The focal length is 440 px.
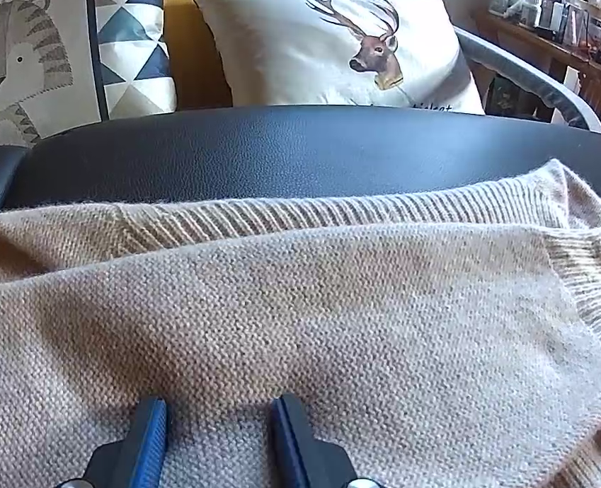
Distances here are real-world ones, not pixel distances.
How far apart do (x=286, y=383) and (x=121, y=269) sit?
66 millimetres

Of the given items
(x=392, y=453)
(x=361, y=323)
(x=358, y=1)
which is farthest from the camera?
(x=358, y=1)

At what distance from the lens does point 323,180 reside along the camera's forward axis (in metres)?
0.256

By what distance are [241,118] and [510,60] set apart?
0.651 meters

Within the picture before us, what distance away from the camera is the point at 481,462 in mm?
105

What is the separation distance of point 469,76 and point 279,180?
2.325 ft

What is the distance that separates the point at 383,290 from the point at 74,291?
10.3 centimetres

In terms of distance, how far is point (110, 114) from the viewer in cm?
60.5

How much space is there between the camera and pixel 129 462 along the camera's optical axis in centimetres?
7.8

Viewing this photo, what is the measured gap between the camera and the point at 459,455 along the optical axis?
107mm

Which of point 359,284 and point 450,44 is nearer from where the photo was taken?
point 359,284

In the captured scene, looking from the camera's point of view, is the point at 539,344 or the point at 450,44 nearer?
the point at 539,344

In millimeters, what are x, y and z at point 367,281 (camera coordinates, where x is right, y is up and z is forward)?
(23, -12, 149)

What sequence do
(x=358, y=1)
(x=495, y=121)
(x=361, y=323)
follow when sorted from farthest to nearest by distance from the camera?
(x=358, y=1) > (x=495, y=121) > (x=361, y=323)

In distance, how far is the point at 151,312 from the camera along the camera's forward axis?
4.87 inches

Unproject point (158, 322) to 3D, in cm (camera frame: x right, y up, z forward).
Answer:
(-4.1, -2.3, 12.2)

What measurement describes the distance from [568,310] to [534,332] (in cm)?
2.8

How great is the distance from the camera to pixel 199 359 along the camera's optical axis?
117mm

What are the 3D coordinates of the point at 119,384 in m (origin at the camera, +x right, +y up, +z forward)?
(-0.051, -0.040, 0.112)

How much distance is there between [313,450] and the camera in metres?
0.088

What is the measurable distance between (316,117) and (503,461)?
273mm

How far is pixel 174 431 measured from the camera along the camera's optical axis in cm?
10.5

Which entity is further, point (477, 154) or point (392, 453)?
point (477, 154)
